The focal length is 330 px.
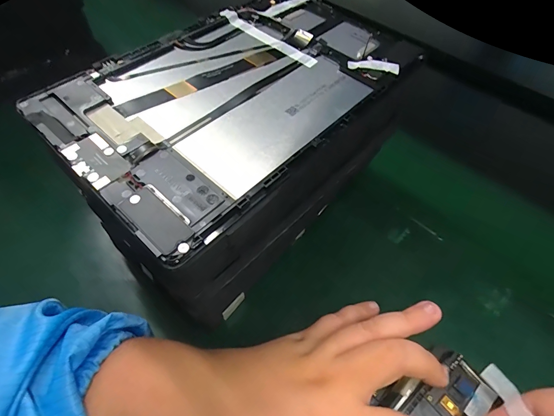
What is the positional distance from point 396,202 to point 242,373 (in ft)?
0.76

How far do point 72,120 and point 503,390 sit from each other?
0.931 ft

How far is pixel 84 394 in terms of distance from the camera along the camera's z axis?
0.578 feet

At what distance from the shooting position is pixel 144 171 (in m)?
0.16

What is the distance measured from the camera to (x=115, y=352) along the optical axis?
19.4 centimetres

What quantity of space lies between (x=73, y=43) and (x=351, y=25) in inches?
14.76

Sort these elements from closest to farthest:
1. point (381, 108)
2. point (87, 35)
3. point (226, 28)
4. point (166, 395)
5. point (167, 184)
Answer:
point (167, 184)
point (166, 395)
point (381, 108)
point (226, 28)
point (87, 35)

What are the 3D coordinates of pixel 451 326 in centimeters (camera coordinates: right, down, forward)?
(14.4, 9.7, 27.6)

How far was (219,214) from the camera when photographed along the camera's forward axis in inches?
5.98

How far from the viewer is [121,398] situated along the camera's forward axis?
17.6 cm

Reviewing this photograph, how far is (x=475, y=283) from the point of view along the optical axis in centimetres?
29.6

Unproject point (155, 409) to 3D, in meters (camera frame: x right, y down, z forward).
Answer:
(-0.065, 0.107, 0.175)

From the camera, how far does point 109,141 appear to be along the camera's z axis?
0.17 m

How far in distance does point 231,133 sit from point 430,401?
19.6cm

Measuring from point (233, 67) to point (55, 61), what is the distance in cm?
31.2

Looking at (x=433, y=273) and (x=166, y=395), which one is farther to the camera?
(x=433, y=273)

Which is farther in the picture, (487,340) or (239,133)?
(487,340)

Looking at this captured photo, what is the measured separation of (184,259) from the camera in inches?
5.51

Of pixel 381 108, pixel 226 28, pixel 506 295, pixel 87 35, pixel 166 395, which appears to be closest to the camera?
pixel 166 395

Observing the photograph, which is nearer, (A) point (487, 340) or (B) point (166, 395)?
(B) point (166, 395)

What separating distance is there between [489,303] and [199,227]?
0.27m

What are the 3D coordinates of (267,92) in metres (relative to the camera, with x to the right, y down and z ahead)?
(-0.006, -0.075, 0.209)

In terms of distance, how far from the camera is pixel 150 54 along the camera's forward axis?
222mm
